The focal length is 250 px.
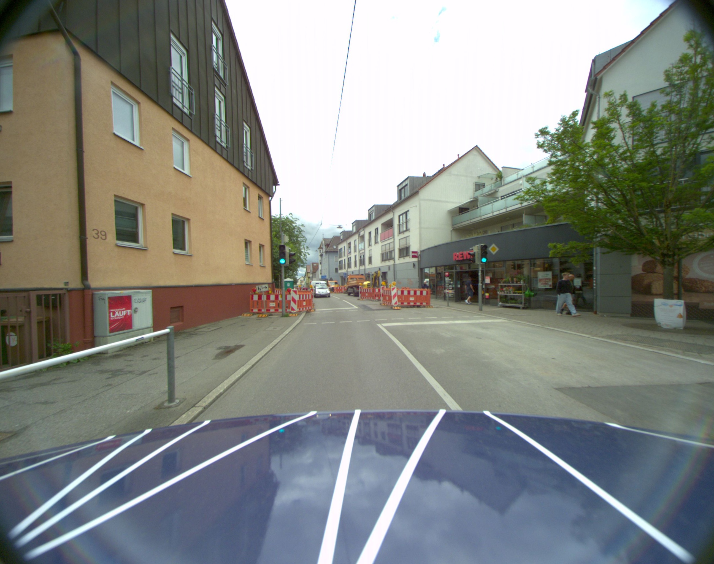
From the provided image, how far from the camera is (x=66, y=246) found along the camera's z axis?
5.22 m

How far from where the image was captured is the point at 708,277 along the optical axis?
9.45 metres

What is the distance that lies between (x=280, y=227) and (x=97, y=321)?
1854 centimetres

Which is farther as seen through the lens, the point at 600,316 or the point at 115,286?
the point at 600,316

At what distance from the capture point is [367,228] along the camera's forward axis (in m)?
39.9

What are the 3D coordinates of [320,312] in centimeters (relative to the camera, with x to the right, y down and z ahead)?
(-220, 161, 1469)

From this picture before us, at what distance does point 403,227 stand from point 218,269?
2180cm

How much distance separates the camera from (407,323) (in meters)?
10.0

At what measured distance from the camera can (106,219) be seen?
597 cm

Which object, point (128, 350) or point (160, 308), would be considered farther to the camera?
point (160, 308)

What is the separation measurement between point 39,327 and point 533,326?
13.2 metres

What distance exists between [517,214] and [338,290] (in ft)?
90.8

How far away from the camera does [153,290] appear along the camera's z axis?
719 centimetres

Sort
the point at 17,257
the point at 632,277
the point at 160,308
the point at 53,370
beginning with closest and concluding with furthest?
the point at 53,370, the point at 17,257, the point at 160,308, the point at 632,277

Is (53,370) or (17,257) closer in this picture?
(53,370)

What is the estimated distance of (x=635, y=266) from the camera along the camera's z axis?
34.7 ft

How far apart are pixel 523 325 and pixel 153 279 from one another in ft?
40.1

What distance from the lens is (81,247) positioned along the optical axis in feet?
17.7

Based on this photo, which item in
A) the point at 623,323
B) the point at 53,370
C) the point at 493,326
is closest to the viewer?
the point at 53,370

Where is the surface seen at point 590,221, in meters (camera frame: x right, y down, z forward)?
(8.31, -2.27, 8.96)

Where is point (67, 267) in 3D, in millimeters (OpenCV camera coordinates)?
(-6091, -354, 5251)

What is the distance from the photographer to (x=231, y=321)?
430 inches

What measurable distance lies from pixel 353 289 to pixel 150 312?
24329 millimetres
